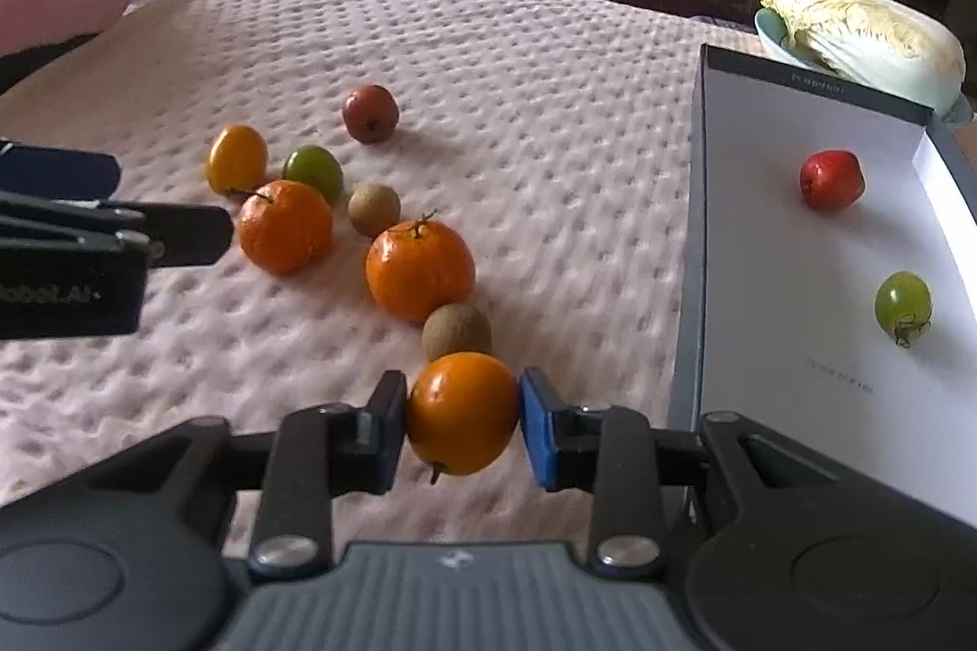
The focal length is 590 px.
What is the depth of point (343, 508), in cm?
16.4
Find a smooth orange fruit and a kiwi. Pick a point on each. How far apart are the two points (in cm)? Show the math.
Smooth orange fruit: pixel (465, 401), depth ≈ 13.1 cm
Kiwi: pixel (456, 326), depth ≈ 19.4 cm
Gap in the image plane ≈ 0.8 cm
Depth gap = 19.4 − 13.1 = 6.3 cm
Distance = √(gap in the image plane² + depth gap²) = √(0.8² + 6.3²) = 6.4 cm
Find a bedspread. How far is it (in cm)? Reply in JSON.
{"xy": [543, 131], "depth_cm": 32.8}
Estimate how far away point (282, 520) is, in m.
0.06
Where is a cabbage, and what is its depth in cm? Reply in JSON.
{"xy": [871, 38], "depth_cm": 34.0}
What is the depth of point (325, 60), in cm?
39.8
